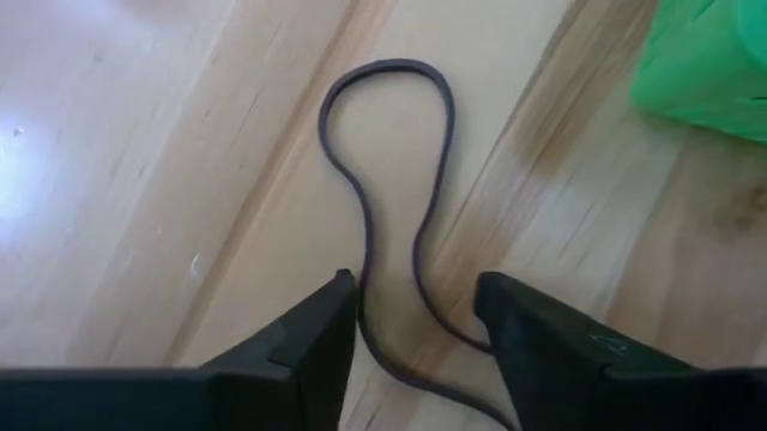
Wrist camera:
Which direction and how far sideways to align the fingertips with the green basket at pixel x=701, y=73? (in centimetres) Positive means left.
-4.9
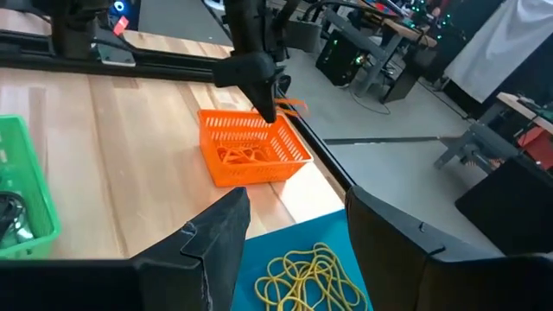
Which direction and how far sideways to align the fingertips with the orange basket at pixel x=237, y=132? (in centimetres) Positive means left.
7.3
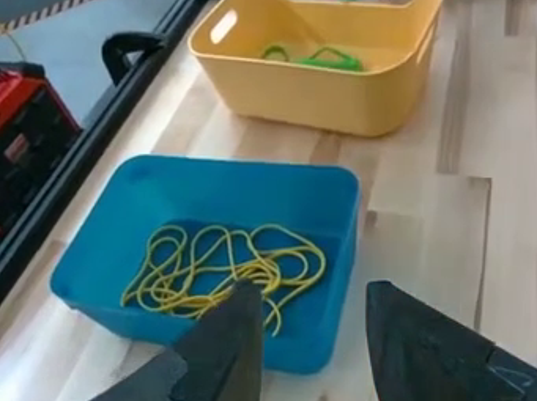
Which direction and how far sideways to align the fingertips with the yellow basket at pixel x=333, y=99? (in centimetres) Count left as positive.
-4.0
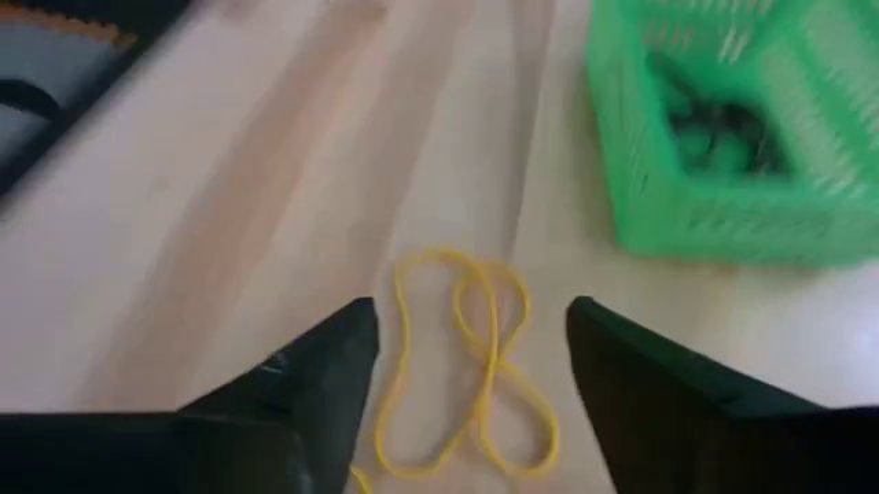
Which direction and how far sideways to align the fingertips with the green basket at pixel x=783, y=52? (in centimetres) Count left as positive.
-15.5
